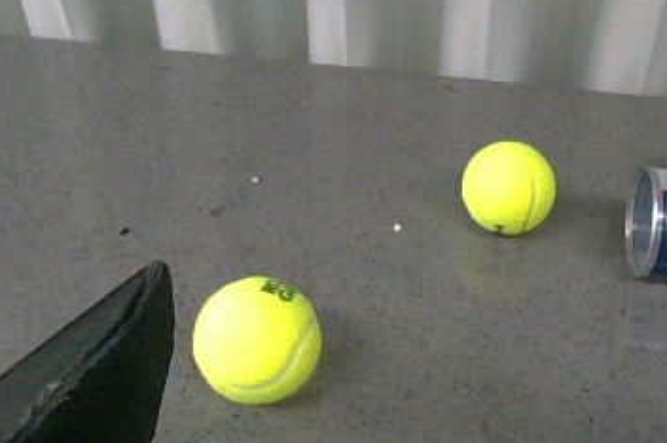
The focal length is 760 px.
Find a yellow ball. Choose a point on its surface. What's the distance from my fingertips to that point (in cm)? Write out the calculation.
Where the fingertips would meet: pixel (472, 297), depth ≈ 10.2 cm
Yellow ball: pixel (258, 339), depth ≈ 37.6 cm
Ahead = object depth − fingertip depth = 37.6 − 10.2 = 27.4 cm
Right of the fingertips ≈ -8.2 cm
Down from the fingertips ≈ 7.9 cm
Straight-line distance = √(ahead² + right² + down²) = √(27.4² + (-8.2)² + 7.9²) = 29.7 cm
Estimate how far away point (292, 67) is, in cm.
75.6
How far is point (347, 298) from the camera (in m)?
0.480
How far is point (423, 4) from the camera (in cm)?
73.4
